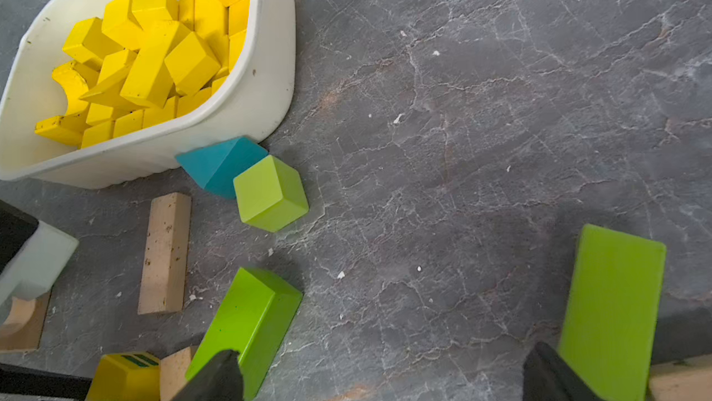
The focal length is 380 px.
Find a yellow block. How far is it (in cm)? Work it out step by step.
Pixel: (87, 47)
Edge pixels: (74, 26), (103, 58)
Size in pixels = sqrt((103 - 74)^2 + (58 - 26)^2) = 43 px
True size: about 3.8 cm
Depth = focal length * true size / size in pixels = 380 * 3.8 / 43 = 33.6 cm
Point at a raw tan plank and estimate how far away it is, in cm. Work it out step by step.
Pixel: (169, 216)
Edge pixels: (145, 252), (187, 255)
Size in pixels = sqrt((187 - 145)^2 + (255 - 252)^2) = 42 px
True size: about 2.8 cm
Depth = focal length * true size / size in pixels = 380 * 2.8 / 42 = 25.3 cm
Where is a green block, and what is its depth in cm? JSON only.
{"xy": [610, 314], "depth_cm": 14.4}
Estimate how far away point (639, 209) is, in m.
0.176
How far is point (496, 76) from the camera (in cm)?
22.3
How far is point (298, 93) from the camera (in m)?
0.276
